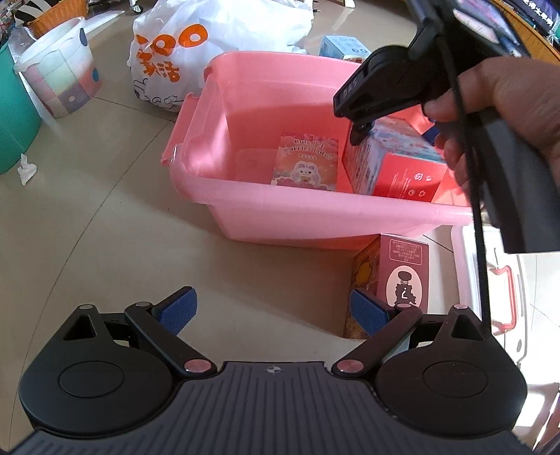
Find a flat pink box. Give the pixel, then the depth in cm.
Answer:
[305, 163], 28.1 cm

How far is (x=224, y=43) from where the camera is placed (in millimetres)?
284

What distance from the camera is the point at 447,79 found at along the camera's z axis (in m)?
0.117

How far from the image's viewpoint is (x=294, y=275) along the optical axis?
312mm

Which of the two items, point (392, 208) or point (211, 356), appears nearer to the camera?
point (392, 208)

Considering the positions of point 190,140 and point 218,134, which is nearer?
point 190,140

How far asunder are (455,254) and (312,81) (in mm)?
324

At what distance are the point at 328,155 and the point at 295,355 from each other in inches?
9.24

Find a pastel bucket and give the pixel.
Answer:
[60,70]

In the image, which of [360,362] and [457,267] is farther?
[457,267]

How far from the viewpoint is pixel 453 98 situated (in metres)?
0.103

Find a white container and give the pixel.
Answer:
(490, 280)

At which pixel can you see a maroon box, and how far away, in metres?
(396, 270), 0.234 metres

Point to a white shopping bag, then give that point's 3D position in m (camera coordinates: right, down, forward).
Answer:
(196, 46), at (-0.105, -0.248, 0.277)

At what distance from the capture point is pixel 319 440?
0.037 m

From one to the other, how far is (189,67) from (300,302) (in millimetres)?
347

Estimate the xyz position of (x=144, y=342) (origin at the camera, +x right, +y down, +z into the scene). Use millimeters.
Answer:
(-44, 38, 73)

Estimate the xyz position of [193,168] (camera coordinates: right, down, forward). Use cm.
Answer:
(-6.3, -4.8, 19.3)

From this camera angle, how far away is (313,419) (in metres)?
0.043

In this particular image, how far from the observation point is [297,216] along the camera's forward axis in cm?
22.1

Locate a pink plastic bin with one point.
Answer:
[266,214]

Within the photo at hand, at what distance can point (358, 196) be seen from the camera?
6.71 inches
